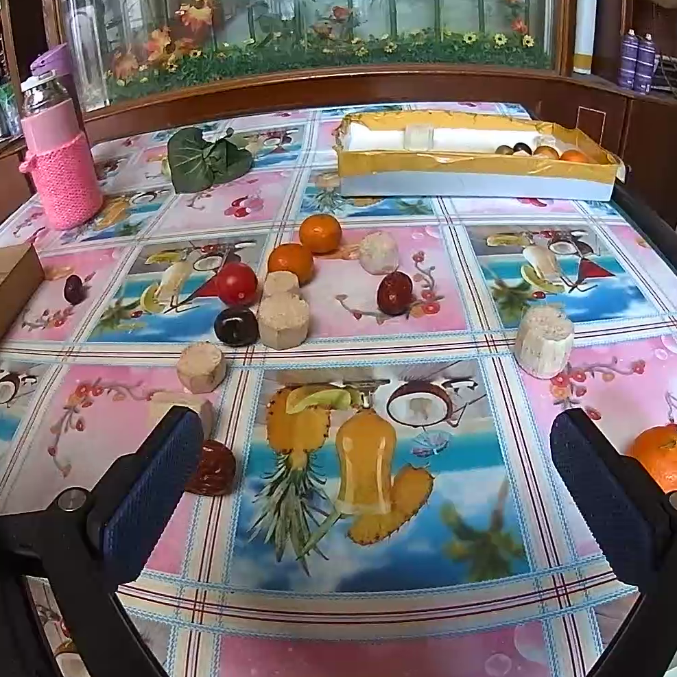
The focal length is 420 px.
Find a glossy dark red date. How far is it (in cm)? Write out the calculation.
Location: (394, 291)
Edge pixels: (395, 272), (395, 316)
Apparent span = 316 − 272 = 44 px
Actual span ≈ 2.8 cm
Depth = focal length × actual span / apparent span = 420 × 2.8 / 44 = 26.7 cm
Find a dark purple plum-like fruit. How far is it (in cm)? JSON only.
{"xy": [236, 326], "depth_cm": 24.2}
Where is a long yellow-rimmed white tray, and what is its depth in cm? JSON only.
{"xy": [480, 174], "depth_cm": 38.2}
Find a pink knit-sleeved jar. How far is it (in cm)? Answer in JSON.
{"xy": [62, 171], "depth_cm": 35.8}
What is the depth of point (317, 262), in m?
0.321
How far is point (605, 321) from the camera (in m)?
0.255
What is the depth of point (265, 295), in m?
0.266
